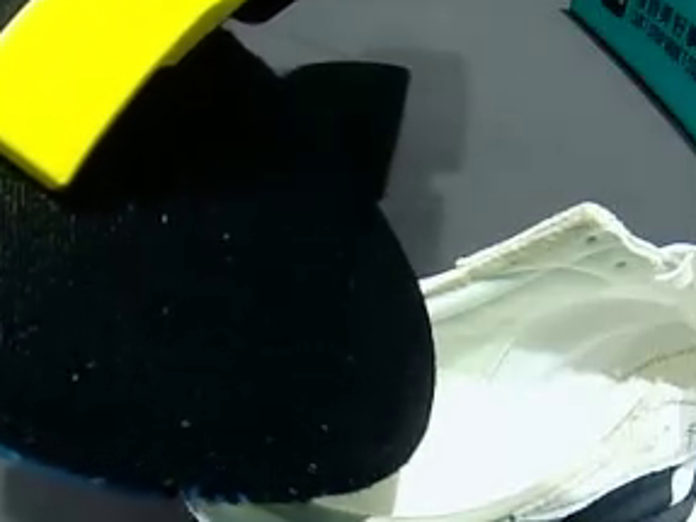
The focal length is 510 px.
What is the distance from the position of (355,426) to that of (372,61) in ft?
1.39

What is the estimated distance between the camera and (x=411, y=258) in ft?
0.92

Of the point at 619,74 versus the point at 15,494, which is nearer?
the point at 15,494

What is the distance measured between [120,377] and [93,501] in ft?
0.63

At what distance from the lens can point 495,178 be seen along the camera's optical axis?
32.4cm

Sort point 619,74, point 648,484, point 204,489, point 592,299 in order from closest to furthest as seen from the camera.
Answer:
point 204,489 → point 648,484 → point 592,299 → point 619,74

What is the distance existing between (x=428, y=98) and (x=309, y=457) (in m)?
0.37

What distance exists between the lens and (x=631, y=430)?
3.76 inches

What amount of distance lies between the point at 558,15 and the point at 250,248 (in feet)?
2.06

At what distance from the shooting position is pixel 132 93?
62mm

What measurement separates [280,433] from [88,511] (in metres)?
0.19

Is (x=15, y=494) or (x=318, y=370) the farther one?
(x=15, y=494)

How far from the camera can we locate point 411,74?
42.6 cm

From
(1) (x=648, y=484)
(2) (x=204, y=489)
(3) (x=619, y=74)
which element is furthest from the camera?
(3) (x=619, y=74)

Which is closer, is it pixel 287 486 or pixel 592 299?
pixel 287 486

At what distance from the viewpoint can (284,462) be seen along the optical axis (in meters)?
0.07

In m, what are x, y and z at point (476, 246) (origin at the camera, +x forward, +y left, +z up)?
(0.283, -0.071, 0.009)

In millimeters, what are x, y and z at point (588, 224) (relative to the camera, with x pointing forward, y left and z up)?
(122, -61, 11)

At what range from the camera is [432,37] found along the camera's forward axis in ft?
1.59

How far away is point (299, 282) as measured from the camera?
82 mm

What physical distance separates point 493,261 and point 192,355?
0.311ft

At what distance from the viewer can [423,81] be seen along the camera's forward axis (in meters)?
0.42

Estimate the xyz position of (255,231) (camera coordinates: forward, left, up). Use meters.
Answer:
(0.080, 0.014, 0.005)
